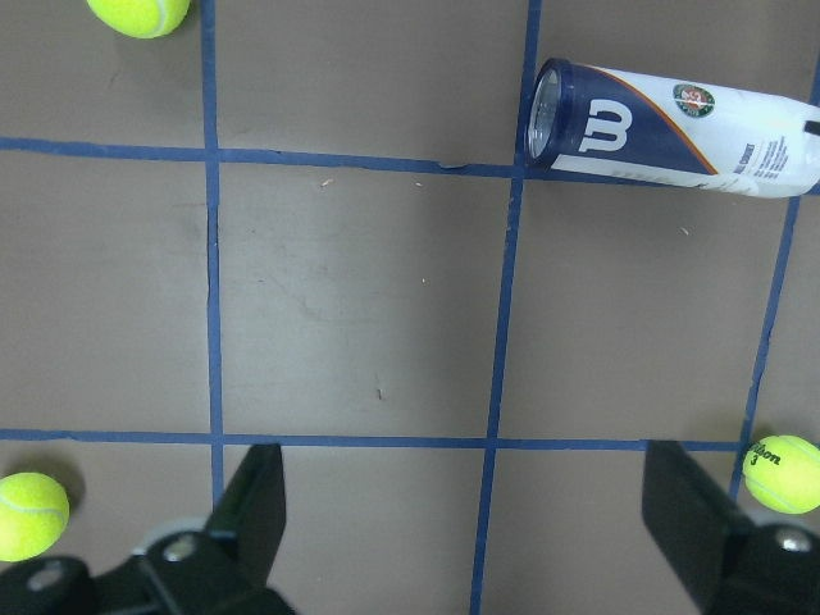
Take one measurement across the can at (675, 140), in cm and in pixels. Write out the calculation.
Physical size ≈ 7.3 cm
Edges: (669, 183), (684, 80)
Apparent size = sqrt((684 - 669)^2 + (183 - 80)^2) = 104 px
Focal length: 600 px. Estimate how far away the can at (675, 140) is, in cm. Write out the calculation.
Depth = focal length * physical size / apparent size = 600 * 7.3 / 104 = 42.1 cm
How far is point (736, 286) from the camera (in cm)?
52.2
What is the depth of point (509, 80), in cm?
46.5
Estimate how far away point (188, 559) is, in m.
0.096
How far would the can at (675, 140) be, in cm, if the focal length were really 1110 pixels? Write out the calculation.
Depth = focal length * physical size / apparent size = 1110 * 7.3 / 104 = 77.9 cm
